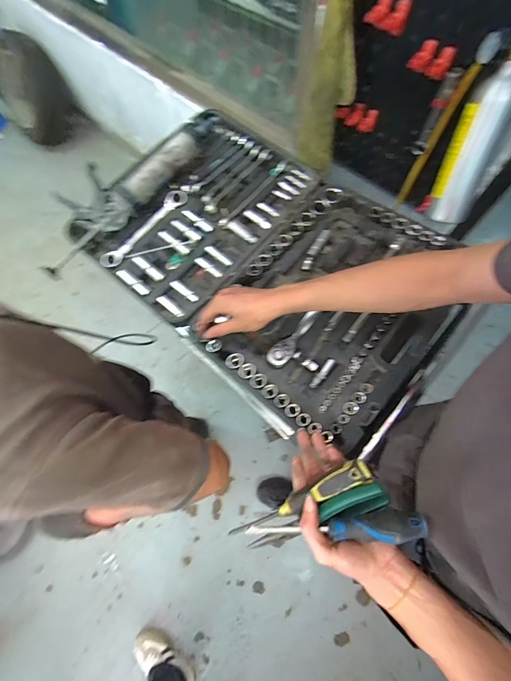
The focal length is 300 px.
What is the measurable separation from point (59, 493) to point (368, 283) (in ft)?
1.421

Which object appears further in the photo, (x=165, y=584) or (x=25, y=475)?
(x=165, y=584)

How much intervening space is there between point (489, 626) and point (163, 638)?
4.920 feet

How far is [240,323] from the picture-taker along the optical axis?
1.597 feet

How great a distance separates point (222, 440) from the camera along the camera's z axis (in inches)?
58.06

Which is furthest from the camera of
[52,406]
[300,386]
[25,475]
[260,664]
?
[260,664]

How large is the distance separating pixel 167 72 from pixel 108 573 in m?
2.245

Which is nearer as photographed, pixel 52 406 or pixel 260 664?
pixel 52 406

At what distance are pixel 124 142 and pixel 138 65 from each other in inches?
36.27

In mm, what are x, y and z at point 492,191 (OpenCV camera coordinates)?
(552, -347, 695)

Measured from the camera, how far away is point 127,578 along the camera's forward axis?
1357 millimetres

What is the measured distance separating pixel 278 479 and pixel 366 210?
1.214m

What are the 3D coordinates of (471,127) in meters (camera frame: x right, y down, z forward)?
(0.371, -0.366, 0.511)

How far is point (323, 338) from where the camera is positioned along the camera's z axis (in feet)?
1.776

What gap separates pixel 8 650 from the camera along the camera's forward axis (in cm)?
133.8

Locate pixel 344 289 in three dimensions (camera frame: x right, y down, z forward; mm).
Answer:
(132, -75, 441)

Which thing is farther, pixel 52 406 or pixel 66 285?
pixel 66 285

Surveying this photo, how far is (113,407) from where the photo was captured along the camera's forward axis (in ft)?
1.181

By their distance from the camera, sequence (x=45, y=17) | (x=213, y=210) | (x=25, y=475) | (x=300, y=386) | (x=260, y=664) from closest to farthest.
(x=25, y=475) → (x=300, y=386) → (x=213, y=210) → (x=260, y=664) → (x=45, y=17)

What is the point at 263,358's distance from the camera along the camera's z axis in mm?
541

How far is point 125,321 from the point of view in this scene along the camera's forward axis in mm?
2074

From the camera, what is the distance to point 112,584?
134.7 cm

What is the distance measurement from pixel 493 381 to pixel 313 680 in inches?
63.18
